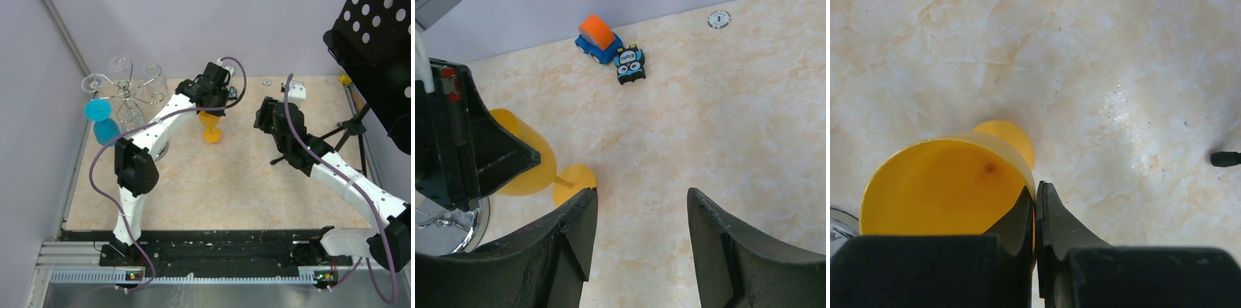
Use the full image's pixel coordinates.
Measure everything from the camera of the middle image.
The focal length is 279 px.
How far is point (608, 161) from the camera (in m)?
0.453
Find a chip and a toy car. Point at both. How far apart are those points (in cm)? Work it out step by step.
Chip: at (718, 19), depth ≈ 49.7 cm
Toy car: at (598, 37), depth ≈ 47.5 cm
Gap across the image ≈ 21.7 cm
Depth gap = 49.7 − 47.5 = 2.2 cm
Straight-line distance = √(gap across the image² + depth gap²) = √(21.7² + 2.2²) = 21.8 cm
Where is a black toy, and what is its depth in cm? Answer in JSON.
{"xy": [630, 64], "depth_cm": 49.0}
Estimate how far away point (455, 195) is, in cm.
18.3
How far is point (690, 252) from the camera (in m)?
0.372
